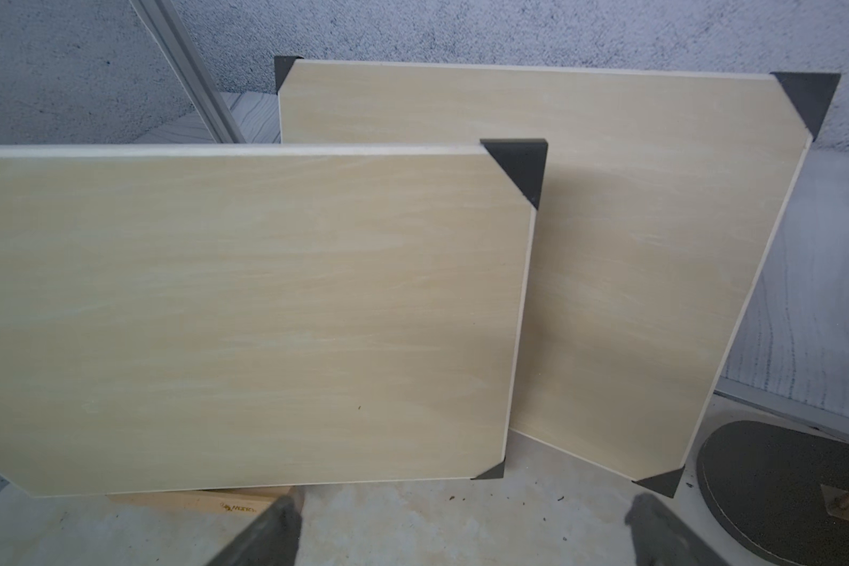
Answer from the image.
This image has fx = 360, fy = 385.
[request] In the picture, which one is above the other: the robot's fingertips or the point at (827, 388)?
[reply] the point at (827, 388)
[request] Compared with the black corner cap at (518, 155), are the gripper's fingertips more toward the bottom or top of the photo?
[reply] bottom
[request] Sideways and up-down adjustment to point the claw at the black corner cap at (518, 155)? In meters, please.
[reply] right 0.021m / up 0.068m
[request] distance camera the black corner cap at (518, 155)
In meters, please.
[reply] about 0.162m
